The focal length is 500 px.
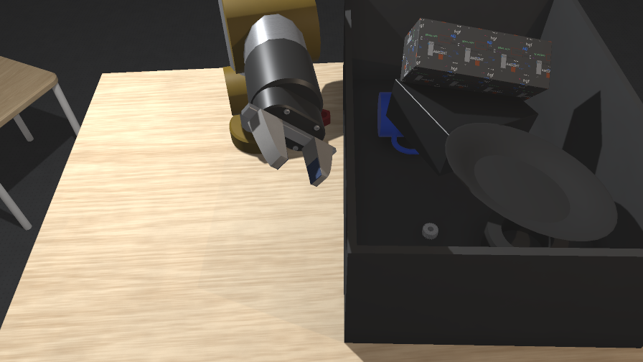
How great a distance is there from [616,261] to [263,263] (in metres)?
0.473

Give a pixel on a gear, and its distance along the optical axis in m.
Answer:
[431, 233], 0.789 m

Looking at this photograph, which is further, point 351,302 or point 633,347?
point 633,347

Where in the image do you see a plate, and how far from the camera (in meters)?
(531, 182), 0.660 meters

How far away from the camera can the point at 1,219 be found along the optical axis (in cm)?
199.1

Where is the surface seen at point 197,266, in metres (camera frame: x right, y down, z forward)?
(-0.191, 0.131, 0.772)

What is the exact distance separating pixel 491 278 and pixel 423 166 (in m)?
0.375

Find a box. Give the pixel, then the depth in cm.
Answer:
(475, 59), 70.6 cm

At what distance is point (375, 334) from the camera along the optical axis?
66.3 centimetres

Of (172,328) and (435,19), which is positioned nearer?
(172,328)

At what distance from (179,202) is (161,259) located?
0.382ft

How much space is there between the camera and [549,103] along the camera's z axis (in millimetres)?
948

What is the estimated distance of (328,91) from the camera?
3.462 ft

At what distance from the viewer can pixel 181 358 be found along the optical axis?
0.676 meters

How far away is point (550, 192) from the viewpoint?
651mm

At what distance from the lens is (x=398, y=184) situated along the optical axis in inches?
34.36

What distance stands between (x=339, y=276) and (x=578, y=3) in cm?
61.3

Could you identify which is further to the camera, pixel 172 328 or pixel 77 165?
pixel 77 165

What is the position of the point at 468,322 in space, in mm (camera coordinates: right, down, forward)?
(186, 179, 632)

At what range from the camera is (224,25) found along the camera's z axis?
0.817 metres
